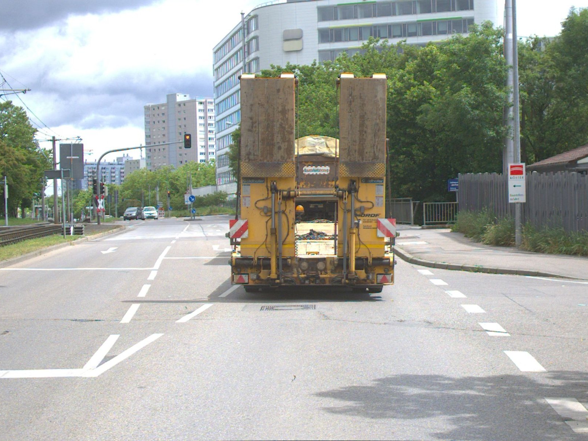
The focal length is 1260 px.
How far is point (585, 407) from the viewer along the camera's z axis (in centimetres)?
950

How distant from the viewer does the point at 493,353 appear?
12660 millimetres

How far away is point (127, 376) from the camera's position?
1081 centimetres

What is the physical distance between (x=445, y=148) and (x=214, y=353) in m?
48.2

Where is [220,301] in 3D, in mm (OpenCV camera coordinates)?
(-1125, 1236, 19260)

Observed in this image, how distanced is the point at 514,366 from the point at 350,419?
348 cm

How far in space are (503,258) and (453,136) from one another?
26730 mm

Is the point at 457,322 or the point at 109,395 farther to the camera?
the point at 457,322

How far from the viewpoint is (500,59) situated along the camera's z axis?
51.6 meters

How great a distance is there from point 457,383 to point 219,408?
2376 mm

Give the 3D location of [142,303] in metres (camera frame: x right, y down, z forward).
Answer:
(-2.30, 1.24, 19.07)

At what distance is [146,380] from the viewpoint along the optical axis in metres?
10.6

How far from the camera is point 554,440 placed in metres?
8.17

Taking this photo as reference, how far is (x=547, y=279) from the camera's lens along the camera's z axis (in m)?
25.5

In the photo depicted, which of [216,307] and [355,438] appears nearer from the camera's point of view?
[355,438]

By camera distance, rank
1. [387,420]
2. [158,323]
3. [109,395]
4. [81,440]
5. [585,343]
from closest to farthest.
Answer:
[81,440], [387,420], [109,395], [585,343], [158,323]

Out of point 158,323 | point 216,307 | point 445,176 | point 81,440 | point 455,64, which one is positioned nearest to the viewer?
point 81,440

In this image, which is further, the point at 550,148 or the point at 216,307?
the point at 550,148

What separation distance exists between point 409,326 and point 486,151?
126ft

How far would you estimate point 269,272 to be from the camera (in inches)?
753

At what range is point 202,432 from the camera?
8.34 metres

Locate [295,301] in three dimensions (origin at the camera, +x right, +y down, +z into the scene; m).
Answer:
(0.02, 1.24, 19.37)

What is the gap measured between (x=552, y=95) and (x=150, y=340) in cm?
4162
